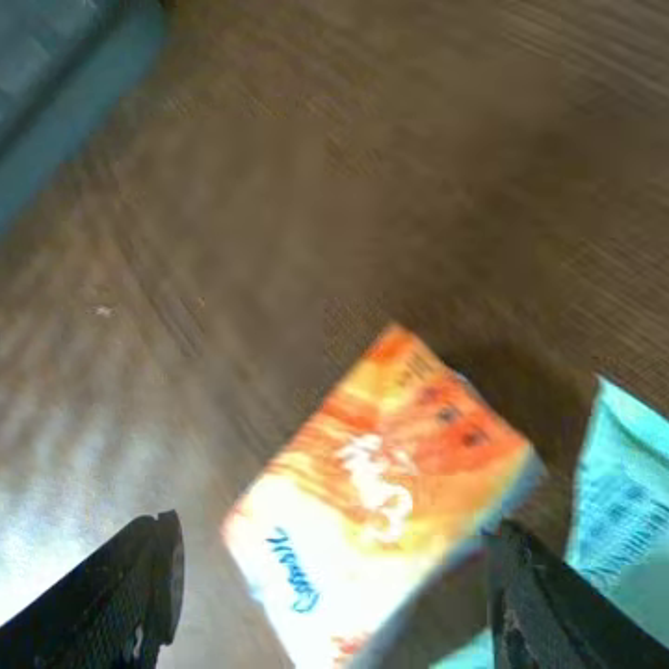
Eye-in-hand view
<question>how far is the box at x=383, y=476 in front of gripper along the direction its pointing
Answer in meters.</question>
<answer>Approximately 0.047 m</answer>
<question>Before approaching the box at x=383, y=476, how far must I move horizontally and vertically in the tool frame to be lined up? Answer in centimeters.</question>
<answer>Right: 1.6 cm; down: 2.2 cm</answer>
